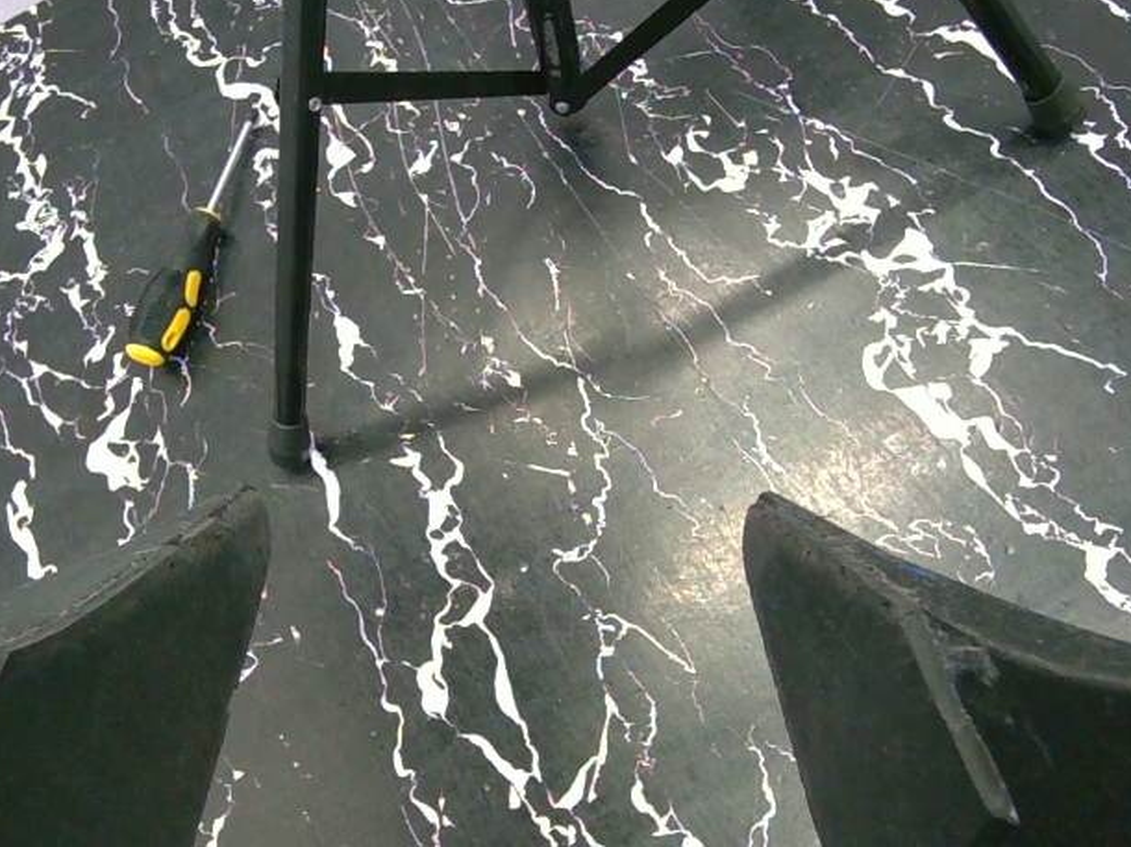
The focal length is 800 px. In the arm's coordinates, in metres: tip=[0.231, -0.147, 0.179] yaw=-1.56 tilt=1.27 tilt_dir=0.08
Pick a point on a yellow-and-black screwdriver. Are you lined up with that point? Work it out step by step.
Yellow-and-black screwdriver: at (176, 296)
Going straight down, the gripper lands at: (602, 622)
Offset right in the image ≈ -0.195 m
Offset up in the image ≈ 0.153 m
Image right, in the arm's axes = (cos(yaw), sin(yaw)) = (cos(-1.56), sin(-1.56)) = (0.011, -1.000)
Image up, in the arm's axes = (-sin(yaw), cos(yaw)) = (1.000, 0.011)
Move = offset right * image right + offset up * image up = -0.195 * (0.011, -1.000) + 0.153 * (1.000, 0.011) = (0.151, 0.197) m
New position = tip + move = (0.231, -0.147) + (0.151, 0.197) = (0.382, 0.050) m
Length of the move = sqrt(0.151^2 + 0.197^2) = 0.248 m
Lined up (within 0.02 m)? 0.248 >= 0.02, so no
